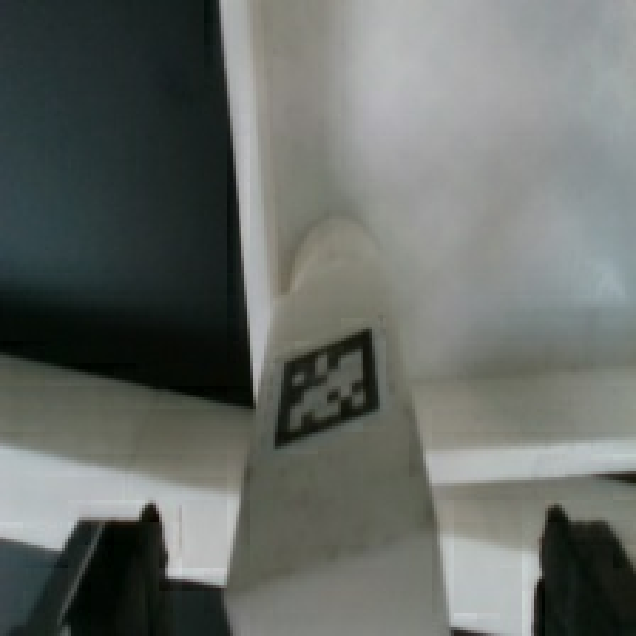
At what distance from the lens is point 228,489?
0.474 ft

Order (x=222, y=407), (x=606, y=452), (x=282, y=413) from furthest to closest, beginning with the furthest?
1. (x=222, y=407)
2. (x=606, y=452)
3. (x=282, y=413)

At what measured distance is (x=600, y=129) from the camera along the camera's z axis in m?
0.140

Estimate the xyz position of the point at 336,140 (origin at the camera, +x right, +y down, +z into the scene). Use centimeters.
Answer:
(0.4, -3.1, 14.2)

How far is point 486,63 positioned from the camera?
13.6 cm

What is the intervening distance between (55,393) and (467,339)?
0.142 m

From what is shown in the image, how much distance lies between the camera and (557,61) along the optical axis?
0.136 m

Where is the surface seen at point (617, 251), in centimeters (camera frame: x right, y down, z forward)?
(9.7, -1.1, 14.9)

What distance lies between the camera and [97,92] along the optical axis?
0.140 meters

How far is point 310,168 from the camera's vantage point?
14.4 cm

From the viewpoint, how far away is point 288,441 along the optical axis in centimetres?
8.5

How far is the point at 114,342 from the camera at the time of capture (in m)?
0.158

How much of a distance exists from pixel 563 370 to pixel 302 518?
0.123 meters

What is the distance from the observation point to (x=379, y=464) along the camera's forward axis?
7.4cm

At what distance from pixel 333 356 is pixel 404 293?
6.1cm

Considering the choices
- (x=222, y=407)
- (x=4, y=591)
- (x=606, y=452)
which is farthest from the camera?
(x=4, y=591)

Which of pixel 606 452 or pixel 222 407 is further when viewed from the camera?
pixel 222 407

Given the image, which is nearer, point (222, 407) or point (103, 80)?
point (103, 80)

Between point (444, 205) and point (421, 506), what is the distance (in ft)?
0.296

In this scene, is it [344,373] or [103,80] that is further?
[103,80]

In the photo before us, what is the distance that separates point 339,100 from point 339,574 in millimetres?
93

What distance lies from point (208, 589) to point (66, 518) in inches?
2.27

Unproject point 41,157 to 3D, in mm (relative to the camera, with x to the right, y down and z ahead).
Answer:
(-90, -28, 145)
